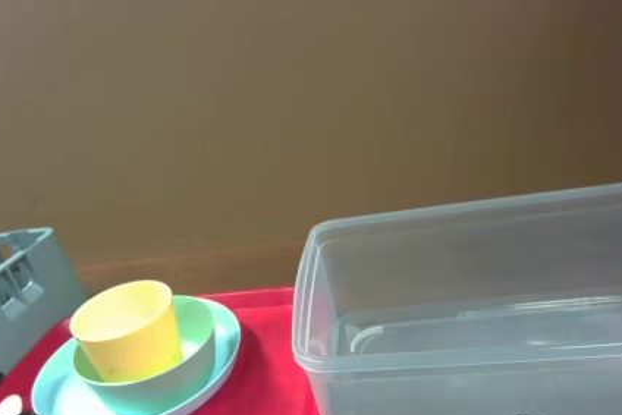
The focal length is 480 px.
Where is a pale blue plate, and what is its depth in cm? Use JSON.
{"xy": [72, 411], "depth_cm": 38.9}
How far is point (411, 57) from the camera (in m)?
0.524
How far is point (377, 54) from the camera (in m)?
0.527
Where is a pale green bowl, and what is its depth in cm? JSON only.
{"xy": [148, 396], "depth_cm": 34.6}
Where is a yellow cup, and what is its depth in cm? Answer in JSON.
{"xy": [125, 330], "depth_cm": 34.1}
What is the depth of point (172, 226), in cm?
65.7
